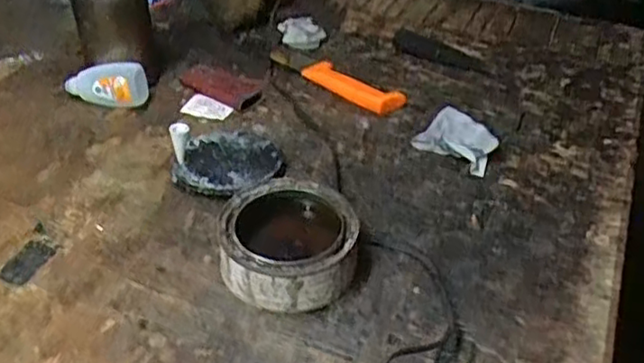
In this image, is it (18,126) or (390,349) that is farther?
(18,126)

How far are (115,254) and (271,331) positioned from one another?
0.485 ft

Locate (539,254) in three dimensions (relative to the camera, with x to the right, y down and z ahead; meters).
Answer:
(0.178, 0.059, 0.543)

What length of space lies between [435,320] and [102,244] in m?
0.269

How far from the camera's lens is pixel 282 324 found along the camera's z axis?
47.8cm

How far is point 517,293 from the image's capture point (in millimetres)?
509

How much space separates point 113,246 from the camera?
1.747 ft

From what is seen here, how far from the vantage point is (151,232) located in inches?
21.46

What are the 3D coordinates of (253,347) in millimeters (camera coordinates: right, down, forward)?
(-48, 116, 463)

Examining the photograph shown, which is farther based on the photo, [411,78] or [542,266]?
[411,78]

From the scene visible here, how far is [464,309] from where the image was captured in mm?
492

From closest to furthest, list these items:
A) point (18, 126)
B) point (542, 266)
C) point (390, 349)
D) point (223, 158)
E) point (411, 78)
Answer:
point (390, 349)
point (542, 266)
point (223, 158)
point (18, 126)
point (411, 78)

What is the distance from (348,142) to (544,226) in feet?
0.660

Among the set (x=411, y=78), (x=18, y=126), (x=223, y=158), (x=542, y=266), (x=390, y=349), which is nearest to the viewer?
(x=390, y=349)

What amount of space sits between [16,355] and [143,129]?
0.892ft

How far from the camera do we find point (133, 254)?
525mm

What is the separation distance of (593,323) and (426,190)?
0.178 metres

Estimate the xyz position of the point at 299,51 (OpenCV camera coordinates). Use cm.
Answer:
(-2.7, -15.1, 77.3)

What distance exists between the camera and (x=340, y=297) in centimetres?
49.6

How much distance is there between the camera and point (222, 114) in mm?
678

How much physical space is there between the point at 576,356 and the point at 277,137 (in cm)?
33.7

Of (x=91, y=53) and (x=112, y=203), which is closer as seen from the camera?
(x=112, y=203)

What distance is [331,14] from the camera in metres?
0.875
